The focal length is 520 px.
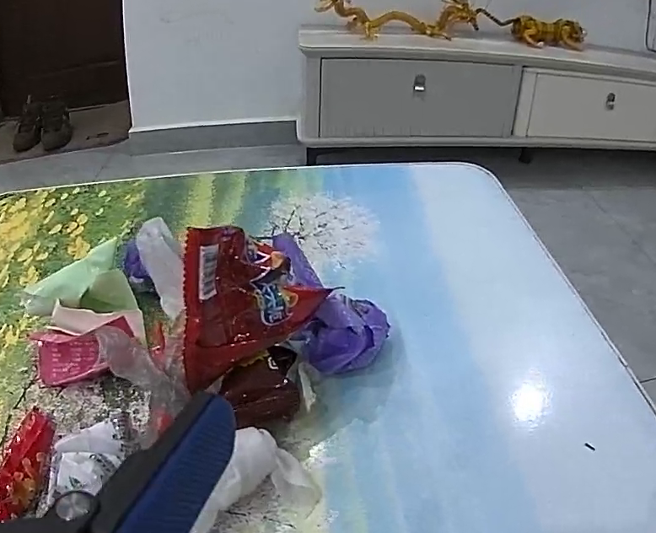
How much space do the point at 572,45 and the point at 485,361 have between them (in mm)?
1501

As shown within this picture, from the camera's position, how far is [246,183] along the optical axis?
0.502 m

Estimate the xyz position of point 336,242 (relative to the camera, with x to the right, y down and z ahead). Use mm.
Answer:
(6, -19, 418)

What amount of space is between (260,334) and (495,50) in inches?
52.73

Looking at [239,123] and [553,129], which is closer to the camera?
[553,129]

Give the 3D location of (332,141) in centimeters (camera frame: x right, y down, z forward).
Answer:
(0.6, -35.0, 143.4)

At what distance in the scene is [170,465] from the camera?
0.287 feet

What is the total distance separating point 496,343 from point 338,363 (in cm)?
10.6

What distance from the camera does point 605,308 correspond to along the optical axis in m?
1.015

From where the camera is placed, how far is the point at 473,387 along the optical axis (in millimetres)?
289

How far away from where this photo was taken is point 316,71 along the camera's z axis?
4.287ft

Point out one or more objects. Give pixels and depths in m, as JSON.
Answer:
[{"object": "landscape-print table", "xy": [477, 314], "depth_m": 0.340}, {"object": "red snack wrapper", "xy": [244, 304], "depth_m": 0.251}, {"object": "purple bag", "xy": [345, 328], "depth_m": 0.283}]

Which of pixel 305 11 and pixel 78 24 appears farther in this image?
pixel 78 24

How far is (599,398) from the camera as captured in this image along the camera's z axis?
0.271 m

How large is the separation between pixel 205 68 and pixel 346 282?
1.423 m

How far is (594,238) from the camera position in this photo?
1.250 metres

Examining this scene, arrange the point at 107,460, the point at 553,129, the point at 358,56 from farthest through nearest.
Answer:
the point at 553,129 → the point at 358,56 → the point at 107,460

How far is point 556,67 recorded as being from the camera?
1.319 metres
